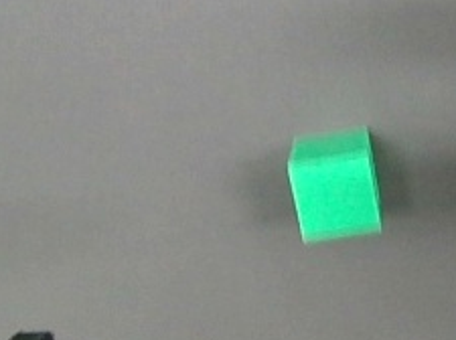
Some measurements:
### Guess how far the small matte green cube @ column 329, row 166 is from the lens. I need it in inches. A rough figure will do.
Around 13 inches.

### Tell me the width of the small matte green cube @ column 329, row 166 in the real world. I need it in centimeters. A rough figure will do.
About 4 centimeters.

